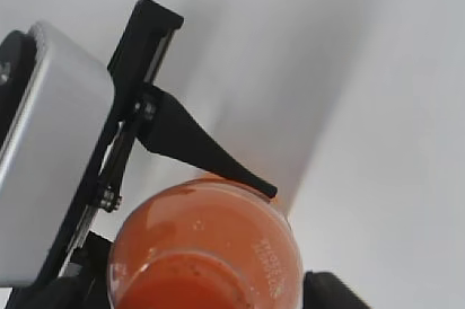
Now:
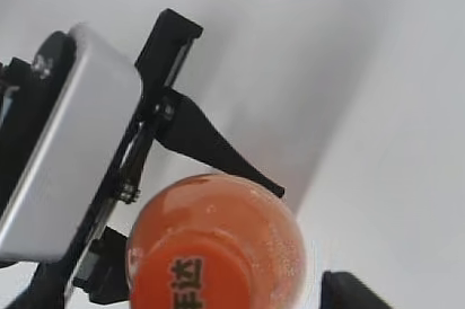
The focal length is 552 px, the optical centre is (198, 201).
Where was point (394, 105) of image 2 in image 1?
[387, 92]
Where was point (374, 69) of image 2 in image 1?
[365, 54]
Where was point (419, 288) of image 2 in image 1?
[416, 281]
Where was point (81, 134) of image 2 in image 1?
[48, 147]
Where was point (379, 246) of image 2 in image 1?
[375, 239]
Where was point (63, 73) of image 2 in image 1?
[24, 79]
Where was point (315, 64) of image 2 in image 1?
[303, 51]
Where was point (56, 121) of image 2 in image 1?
[19, 133]
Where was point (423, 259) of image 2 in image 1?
[420, 252]
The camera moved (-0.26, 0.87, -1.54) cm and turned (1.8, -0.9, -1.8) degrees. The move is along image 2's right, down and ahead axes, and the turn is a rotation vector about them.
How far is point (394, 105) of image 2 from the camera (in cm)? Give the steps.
Same point in image 1: (387, 92)
Lens distortion: small
Without the rotation = (387, 92) rotated by (-1.8, 0.9, 1.8) degrees = (399, 115)
Parallax in y = 115 - 105 = 10 px
Pixels from centre = 115 - 201 = -86 px
Depth = (focal length * move down - pixels from centre * move ahead) / parallax = (552 * 0.87 - (-86) * (-1.54)) / 10 = (480.24 - 132.44) / 10 = 347.8 / 10 = 34.8 cm
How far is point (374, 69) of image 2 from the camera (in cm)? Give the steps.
Same point in image 1: (365, 54)
Lens distortion: small
Without the rotation = (365, 54) rotated by (-1.8, 0.9, 1.8) degrees = (377, 77)
Parallax in y = 77 - 69 = 8 px, too small to triangulate
Estimated depth ~ 33.9 cm
